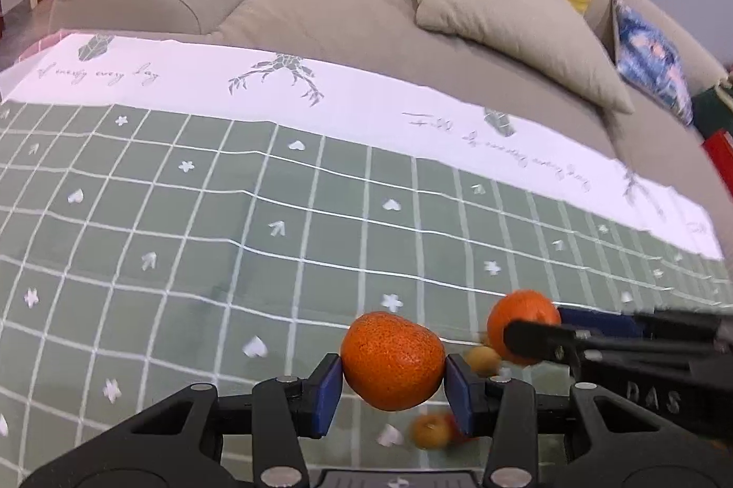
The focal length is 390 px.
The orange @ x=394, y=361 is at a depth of 5.6 inches.
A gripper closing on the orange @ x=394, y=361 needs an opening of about 1.6 inches.
